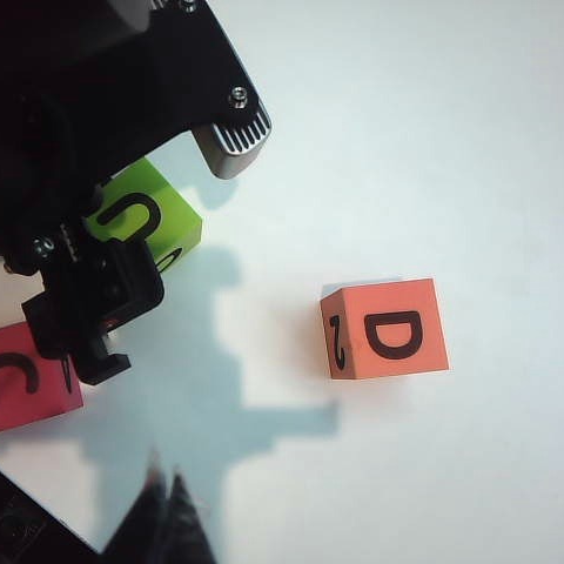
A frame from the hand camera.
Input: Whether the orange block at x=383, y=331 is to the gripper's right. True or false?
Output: True
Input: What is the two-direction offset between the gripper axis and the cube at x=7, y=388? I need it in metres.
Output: 0.101 metres to the left / 0.109 metres down
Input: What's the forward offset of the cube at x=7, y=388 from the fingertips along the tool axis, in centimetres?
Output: About 14.0 centimetres
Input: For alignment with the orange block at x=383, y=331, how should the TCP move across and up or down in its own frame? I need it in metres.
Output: 0.095 metres to the right / 0.093 metres down
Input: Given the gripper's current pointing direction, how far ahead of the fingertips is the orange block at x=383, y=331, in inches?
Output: About 6.8 inches
